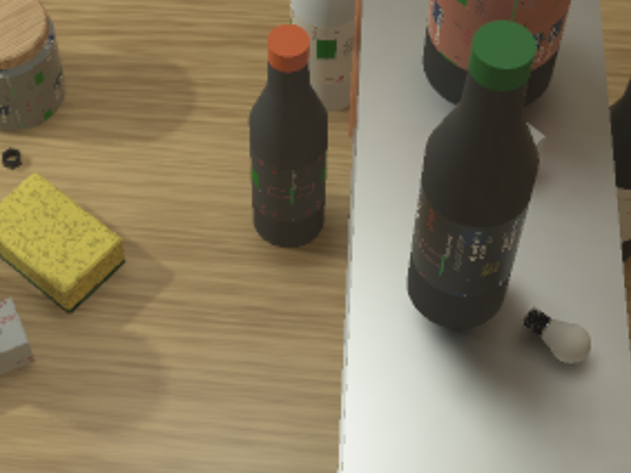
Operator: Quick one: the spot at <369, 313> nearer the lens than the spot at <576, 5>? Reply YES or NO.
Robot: YES
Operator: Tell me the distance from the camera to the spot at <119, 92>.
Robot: about 121.6 cm
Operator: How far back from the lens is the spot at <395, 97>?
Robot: about 93.0 cm
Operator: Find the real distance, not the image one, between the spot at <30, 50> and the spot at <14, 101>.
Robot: about 5.7 cm
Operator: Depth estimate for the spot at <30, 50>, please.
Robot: about 111.5 cm
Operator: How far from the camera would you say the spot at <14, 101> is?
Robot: about 115.0 cm
